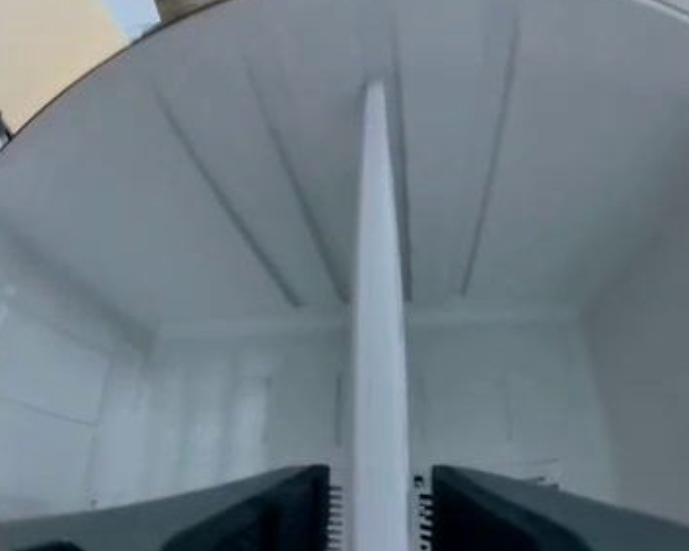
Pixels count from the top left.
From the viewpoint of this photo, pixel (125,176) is 13.3 cm away.
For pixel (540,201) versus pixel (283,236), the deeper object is pixel (283,236).
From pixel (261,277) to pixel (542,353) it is 21.1 cm.
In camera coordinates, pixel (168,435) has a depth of 21.3 cm.
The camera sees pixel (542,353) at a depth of 18.4 cm.
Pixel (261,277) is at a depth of 19.7 cm.
